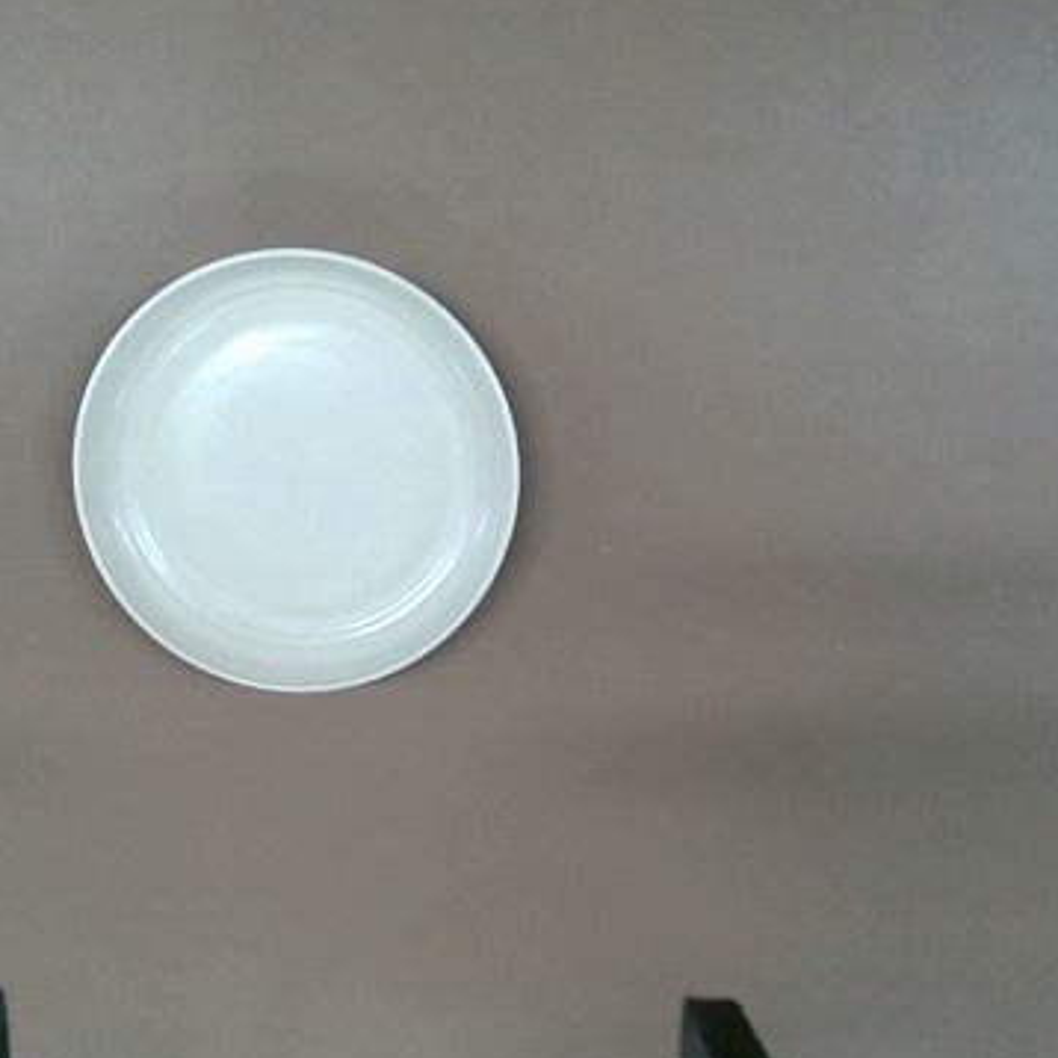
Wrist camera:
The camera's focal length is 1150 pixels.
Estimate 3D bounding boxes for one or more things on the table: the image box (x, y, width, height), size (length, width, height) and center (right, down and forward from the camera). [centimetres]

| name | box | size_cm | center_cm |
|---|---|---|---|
| white plate | [74, 251, 446, 441] | [19.5, 19.5, 2.1] | [-10.5, -2.3, 52.1] |

